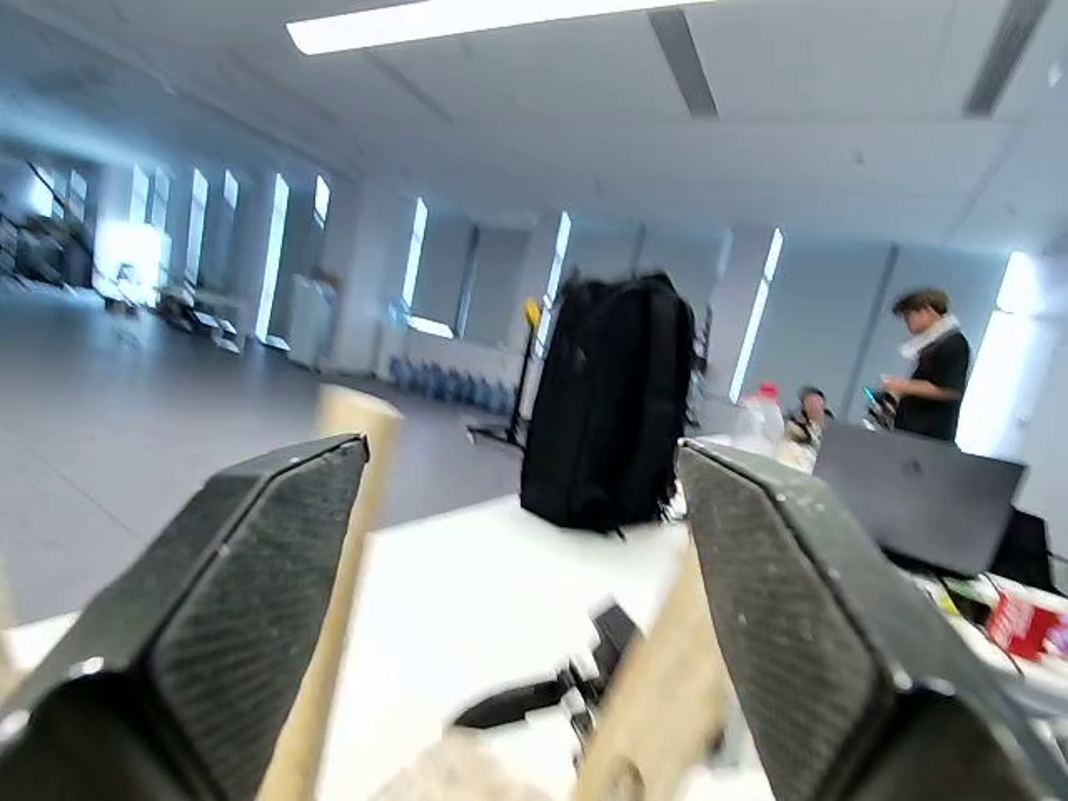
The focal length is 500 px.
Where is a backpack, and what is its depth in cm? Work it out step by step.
Location: (598, 488)
Opposite edges: (590, 527), (629, 281)
Size in pixels = sqrt((629 - 590)**2 + (527 - 281)**2) = 249 px
Physical size ~ 40.4 cm
Distance = focal length * physical size / size in pixels = 500 * 40.4 / 249 = 81.1 cm
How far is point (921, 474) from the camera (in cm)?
101.9
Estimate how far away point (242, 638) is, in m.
0.061
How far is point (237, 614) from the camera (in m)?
0.061
